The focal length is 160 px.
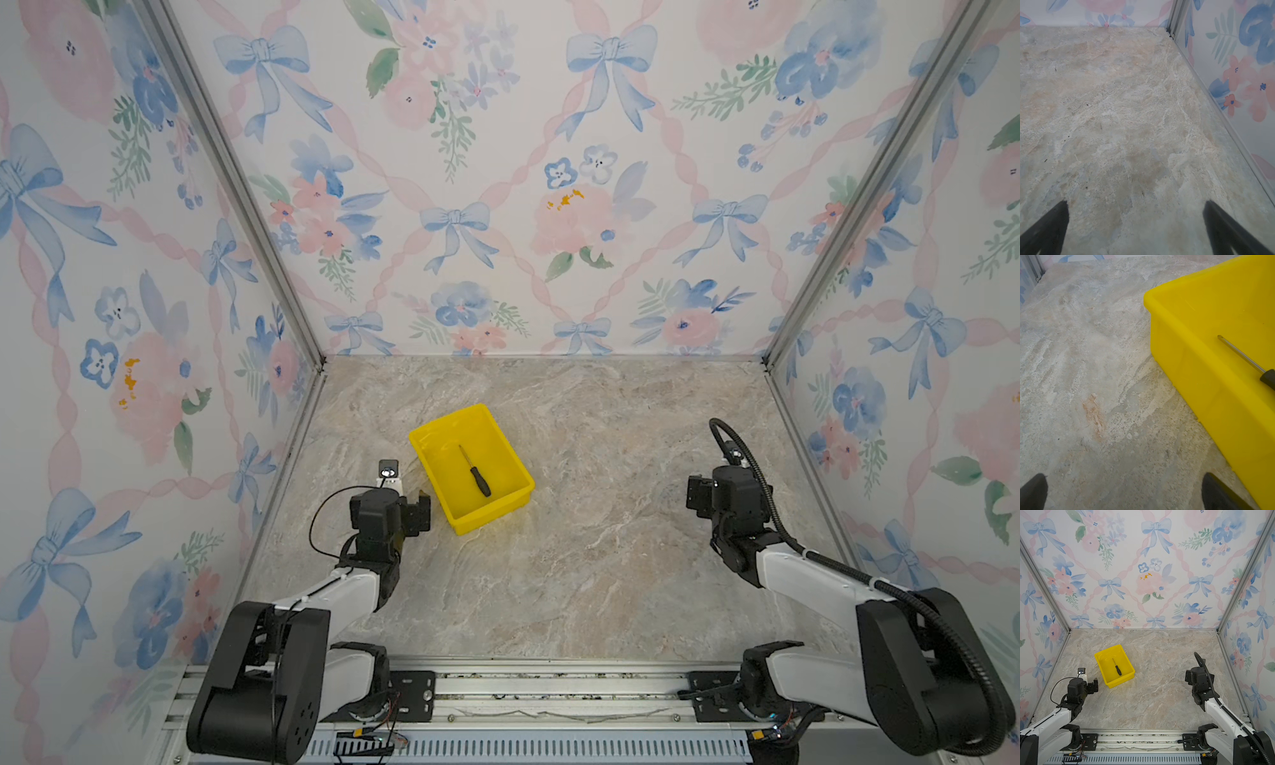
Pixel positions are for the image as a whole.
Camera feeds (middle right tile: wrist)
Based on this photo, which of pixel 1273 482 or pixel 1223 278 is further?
pixel 1223 278

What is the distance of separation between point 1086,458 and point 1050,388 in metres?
0.104

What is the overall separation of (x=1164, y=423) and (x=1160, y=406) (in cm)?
1.9

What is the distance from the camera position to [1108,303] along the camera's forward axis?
1.001 feet

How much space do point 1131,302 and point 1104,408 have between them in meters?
0.209

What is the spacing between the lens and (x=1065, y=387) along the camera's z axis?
20.0cm

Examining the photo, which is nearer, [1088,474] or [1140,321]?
[1088,474]

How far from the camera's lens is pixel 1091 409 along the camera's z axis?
0.183 metres

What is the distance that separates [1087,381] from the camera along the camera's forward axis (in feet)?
0.676

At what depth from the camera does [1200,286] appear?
197 millimetres

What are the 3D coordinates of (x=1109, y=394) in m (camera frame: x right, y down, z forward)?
(-0.048, 0.015, 0.195)

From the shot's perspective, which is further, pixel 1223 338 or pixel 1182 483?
pixel 1223 338

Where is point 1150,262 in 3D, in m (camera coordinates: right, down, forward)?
(0.003, -0.263, 0.392)

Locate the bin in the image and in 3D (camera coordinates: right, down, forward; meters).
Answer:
(1208,391), at (0.048, 0.007, 0.138)

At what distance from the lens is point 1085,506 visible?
132mm

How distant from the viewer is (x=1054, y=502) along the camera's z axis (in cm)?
13.2

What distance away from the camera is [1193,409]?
0.582 ft

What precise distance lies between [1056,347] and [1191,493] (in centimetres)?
25.3
